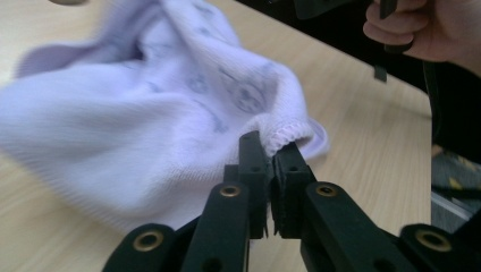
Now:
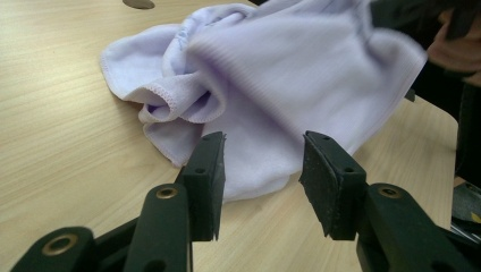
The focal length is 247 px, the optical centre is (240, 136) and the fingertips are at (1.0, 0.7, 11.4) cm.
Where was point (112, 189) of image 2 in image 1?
[16, 250]
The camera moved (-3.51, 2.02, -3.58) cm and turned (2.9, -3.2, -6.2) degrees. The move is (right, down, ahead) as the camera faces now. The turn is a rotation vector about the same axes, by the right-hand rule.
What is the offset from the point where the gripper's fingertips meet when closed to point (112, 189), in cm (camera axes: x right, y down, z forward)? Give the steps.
Match in image 1: (16, 250)
Lens distortion: small
Corrected for the turn = (16, 250) rotated by (-2.9, 3.2, 6.2) degrees = (24, 236)
Parallax in x = 24 − 112 = -88 px
Pixels from centre = 24 − 240 = -216 px
Depth = (focal length × move right − pixels from centre × move ahead) / parallax = (247 × (-3.51) − (-216) × (-3.58)) / (-88) = (-866.97 − 773.28) / (-88) = -1640.25 / (-88) = 18.6 cm
Right of the camera = (x − centre x) × depth / focal length = (112 − 240) × 18.6 / 247 = -9.6 cm
Down from the camera = (y − centre y) × depth / focal length = (189 − 136) × 18.6 / 247 = 4.0 cm
From the fingertips = (right, down, depth) − fingertips = (-9.6, 4.0, 18.6) − (1.0, 0.7, 11.4) = (-10.6, 3.3, 7.2) cm
Would closing now pinch that exact spot? no
